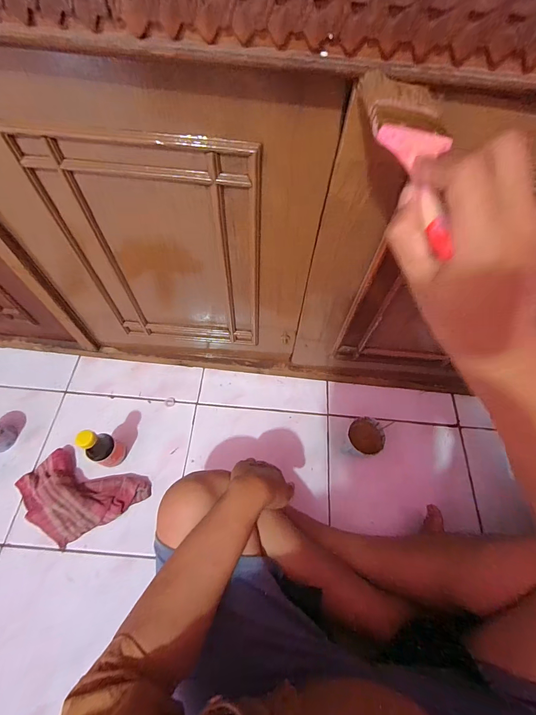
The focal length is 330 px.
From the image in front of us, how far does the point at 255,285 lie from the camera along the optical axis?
55.1cm

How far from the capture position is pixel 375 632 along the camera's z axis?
47.9 cm

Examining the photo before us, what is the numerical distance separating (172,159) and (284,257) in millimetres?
194

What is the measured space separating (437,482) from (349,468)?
0.617ft

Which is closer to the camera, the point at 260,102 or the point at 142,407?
the point at 260,102

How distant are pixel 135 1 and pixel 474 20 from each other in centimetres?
25.0

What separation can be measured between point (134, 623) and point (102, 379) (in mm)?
556

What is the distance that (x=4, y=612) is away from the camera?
620 millimetres

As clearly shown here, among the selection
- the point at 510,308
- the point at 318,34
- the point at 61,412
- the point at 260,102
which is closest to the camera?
the point at 510,308

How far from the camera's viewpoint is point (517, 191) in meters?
0.173

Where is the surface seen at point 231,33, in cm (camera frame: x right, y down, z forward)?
(-2.9, -25.4, 25.3)

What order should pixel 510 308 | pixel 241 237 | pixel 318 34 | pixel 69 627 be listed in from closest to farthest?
pixel 510 308
pixel 318 34
pixel 241 237
pixel 69 627

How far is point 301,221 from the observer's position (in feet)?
1.432

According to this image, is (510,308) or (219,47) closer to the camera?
(510,308)

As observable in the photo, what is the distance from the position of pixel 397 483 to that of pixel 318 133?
0.632 meters

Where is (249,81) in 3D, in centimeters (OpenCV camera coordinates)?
(-1.7, -25.6, 30.1)

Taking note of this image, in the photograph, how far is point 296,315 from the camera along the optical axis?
633 millimetres

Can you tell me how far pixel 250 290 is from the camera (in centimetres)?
56.4

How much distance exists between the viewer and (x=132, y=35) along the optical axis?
25.9 cm

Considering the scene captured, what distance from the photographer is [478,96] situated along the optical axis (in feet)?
0.903

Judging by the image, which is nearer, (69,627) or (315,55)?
(315,55)

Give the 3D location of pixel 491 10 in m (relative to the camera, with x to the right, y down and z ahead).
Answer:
(0.158, -0.245, 0.227)

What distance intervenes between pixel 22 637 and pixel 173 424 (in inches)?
17.81
